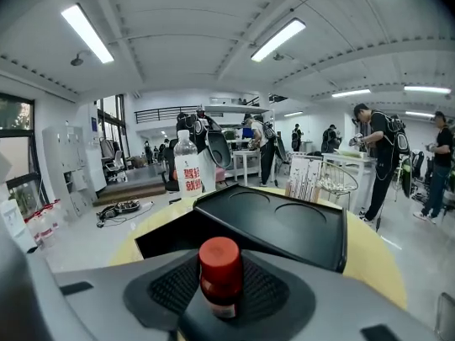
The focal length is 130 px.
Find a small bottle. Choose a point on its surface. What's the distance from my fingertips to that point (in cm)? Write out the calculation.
Where the fingertips would meet: at (212, 249), depth ≈ 10.7 cm
Small bottle: at (185, 151), depth ≈ 30.7 cm
Forward = object depth - fingertip depth = 30.7 - 10.7 = 20.0 cm
Right of the fingertips ≈ -8.1 cm
Down from the fingertips ≈ -14.8 cm
Distance = √(forward² + right² + down²) = √(20.0² + (-8.1)² + (-14.8)²) = 26.2 cm
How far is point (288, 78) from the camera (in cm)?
264.3
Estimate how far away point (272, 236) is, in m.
0.151
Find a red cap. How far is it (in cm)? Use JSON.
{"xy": [219, 253], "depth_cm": 9.0}
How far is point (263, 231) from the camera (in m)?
0.163
